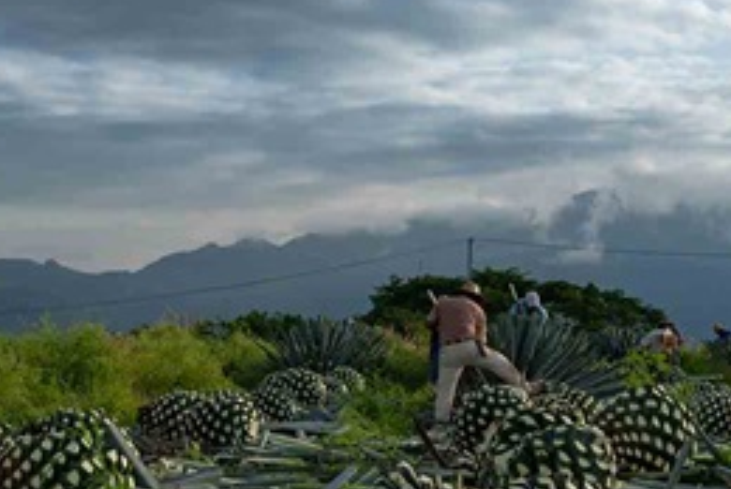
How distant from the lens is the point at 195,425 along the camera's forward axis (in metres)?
8.26

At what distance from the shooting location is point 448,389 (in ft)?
36.9

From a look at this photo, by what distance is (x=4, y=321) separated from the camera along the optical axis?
62.3 ft

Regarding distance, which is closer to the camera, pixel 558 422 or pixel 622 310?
pixel 558 422

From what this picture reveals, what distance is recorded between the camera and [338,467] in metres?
6.93

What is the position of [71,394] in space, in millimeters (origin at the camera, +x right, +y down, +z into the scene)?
(-2391, 1228, 11917)

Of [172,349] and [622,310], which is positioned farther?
[622,310]

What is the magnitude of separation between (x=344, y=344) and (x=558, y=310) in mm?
27684

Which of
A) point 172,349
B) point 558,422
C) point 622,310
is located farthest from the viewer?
point 622,310

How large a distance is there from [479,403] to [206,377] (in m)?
7.44

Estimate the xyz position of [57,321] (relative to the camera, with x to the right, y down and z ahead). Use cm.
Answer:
(-341, 86, 1627)

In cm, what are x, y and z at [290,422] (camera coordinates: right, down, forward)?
(-47, 114, 928)

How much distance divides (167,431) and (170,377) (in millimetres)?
6097

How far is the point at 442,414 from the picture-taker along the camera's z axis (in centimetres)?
1089

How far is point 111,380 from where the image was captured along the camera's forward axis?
1310 centimetres

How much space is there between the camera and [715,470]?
6.93 metres

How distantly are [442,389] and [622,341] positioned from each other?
8962 mm

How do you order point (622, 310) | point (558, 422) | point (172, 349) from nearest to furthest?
point (558, 422) < point (172, 349) < point (622, 310)

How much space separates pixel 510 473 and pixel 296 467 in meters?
1.88

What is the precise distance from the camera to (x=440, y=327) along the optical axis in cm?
1228

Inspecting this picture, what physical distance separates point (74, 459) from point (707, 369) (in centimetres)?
1581

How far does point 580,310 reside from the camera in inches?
1767
